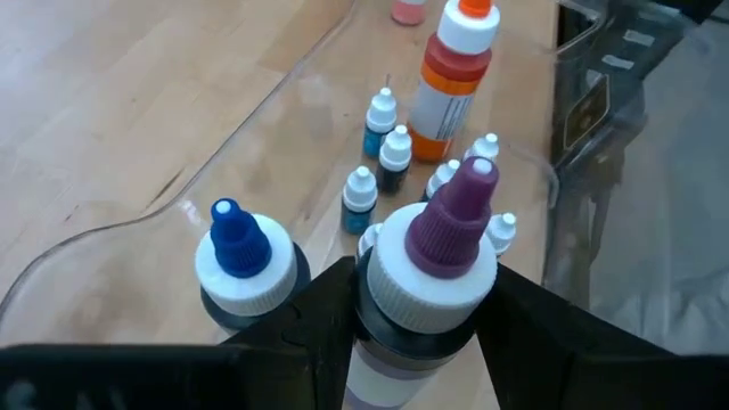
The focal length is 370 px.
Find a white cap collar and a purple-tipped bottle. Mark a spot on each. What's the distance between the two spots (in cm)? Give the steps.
White cap collar: at (392, 284), depth: about 7.8 cm
Purple-tipped bottle: at (439, 246), depth: about 7.5 cm
Gap in the image plane: about 1.2 cm
Depth gap = 7.8 - 7.5 = 0.3 cm
Total distance = sqrt(gap in the image plane^2 + depth gap^2) = sqrt(1.2^2 + 0.3^2) = 1.2 cm
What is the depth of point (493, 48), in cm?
32.5
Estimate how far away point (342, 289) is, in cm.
8.1
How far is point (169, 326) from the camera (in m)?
0.18
